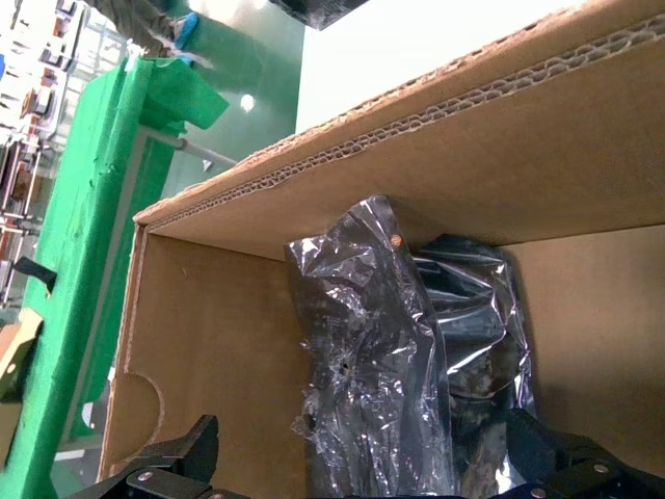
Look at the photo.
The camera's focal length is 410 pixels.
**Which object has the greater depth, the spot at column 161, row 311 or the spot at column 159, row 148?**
The spot at column 159, row 148.

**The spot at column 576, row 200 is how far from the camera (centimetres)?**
Approximately 16.9 cm.

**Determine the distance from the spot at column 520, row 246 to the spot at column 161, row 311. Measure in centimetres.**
Approximately 22.0 cm.

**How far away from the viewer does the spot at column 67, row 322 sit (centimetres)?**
Approximately 91.8 cm.

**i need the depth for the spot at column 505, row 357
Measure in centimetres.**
Approximately 21.9 cm.

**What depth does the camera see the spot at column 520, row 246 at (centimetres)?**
Approximately 23.8 cm.

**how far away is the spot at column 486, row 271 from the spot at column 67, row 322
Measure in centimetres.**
Approximately 98.6 cm.

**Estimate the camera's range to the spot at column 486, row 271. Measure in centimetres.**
Approximately 22.9 cm.

